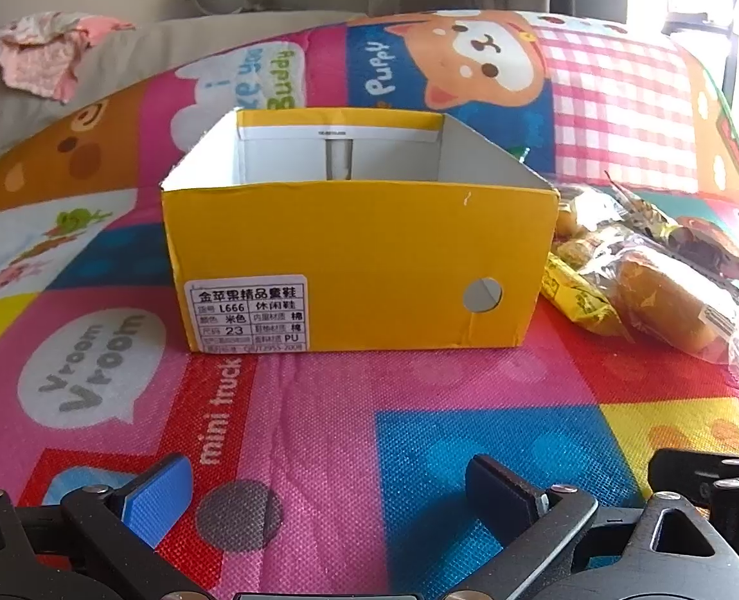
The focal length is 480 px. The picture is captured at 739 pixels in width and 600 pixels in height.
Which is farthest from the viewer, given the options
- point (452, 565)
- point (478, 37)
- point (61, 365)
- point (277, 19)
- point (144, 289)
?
point (277, 19)

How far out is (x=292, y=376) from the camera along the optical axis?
197 mm

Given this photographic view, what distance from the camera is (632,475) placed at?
15.8cm

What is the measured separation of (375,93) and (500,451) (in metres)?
0.350

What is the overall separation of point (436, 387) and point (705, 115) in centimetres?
51.8

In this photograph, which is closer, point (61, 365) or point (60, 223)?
point (61, 365)

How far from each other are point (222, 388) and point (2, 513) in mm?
119

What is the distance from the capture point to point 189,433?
163 mm

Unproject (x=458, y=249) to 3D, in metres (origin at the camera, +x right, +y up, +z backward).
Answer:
(0.035, 0.020, -0.188)

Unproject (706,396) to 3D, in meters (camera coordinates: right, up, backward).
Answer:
(0.173, -0.043, -0.197)

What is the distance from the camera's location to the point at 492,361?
212 mm

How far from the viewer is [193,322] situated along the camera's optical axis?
19.2 cm

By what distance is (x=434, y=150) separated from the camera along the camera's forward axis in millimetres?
340

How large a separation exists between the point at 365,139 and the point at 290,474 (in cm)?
25.8

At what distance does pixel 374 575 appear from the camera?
12.1 cm

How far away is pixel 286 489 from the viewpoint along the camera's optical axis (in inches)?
5.76

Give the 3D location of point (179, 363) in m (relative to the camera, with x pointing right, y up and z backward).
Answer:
(-0.083, -0.027, -0.196)

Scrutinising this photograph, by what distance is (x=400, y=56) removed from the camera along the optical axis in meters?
0.416

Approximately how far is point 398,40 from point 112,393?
0.409 metres

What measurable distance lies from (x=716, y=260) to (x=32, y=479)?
398mm

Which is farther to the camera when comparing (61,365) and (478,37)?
(478,37)

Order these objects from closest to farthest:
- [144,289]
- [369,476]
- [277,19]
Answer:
[369,476]
[144,289]
[277,19]

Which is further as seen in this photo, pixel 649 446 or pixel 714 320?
pixel 714 320
